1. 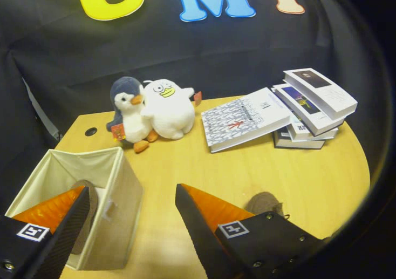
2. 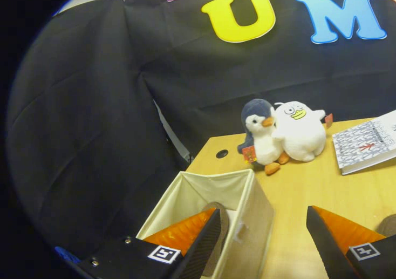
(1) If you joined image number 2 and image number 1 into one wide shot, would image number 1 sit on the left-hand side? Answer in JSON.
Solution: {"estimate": "no"}
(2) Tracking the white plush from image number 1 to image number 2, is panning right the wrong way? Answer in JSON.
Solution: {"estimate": "no"}
